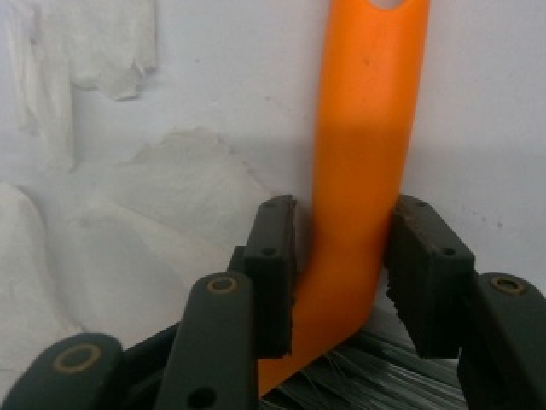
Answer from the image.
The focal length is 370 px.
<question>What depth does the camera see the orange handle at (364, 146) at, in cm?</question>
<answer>Its depth is about 7.7 centimetres.</answer>
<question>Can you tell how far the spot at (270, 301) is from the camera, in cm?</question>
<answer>I'd say 7.1 centimetres.</answer>
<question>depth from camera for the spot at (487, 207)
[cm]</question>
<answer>About 10.1 centimetres.</answer>
